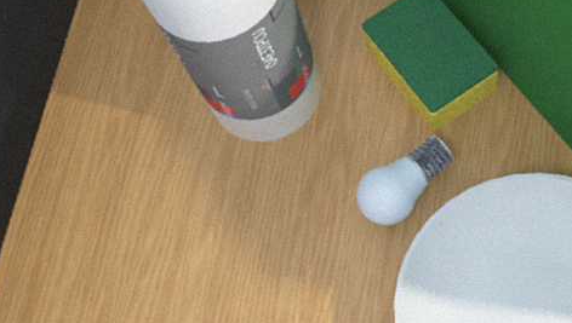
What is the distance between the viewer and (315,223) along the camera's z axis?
647 mm

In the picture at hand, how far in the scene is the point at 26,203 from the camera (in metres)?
0.697

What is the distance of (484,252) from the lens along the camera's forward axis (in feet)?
2.000

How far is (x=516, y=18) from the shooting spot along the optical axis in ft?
1.899

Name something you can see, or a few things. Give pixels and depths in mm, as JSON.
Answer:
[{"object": "bulb", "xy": [401, 182], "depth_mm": 607}, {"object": "bowl", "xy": [544, 317], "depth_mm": 588}, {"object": "sponge", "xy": [430, 56], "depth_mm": 636}]

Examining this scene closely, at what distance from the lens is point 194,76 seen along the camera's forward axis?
23.76 inches

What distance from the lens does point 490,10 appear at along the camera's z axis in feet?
2.009
